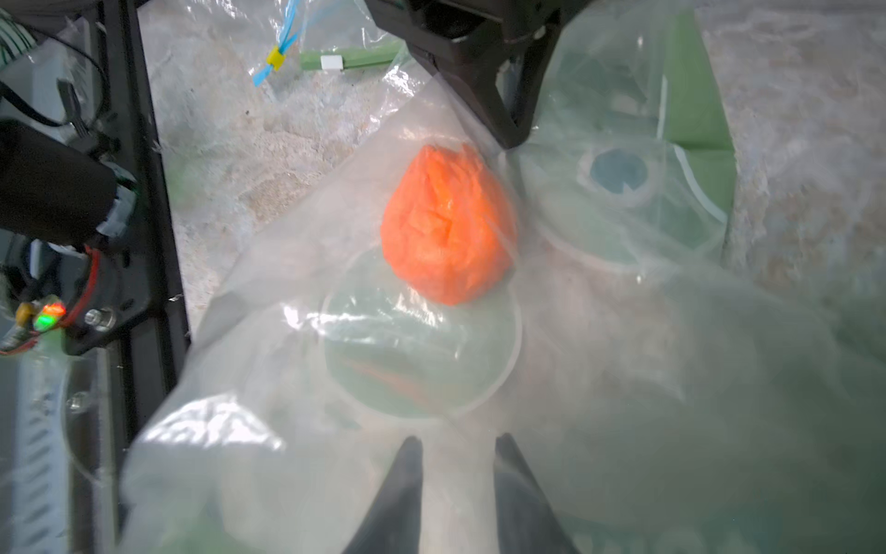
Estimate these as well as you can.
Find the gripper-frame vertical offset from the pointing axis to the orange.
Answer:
A correction of 4.6cm up.
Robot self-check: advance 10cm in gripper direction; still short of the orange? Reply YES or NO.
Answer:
NO
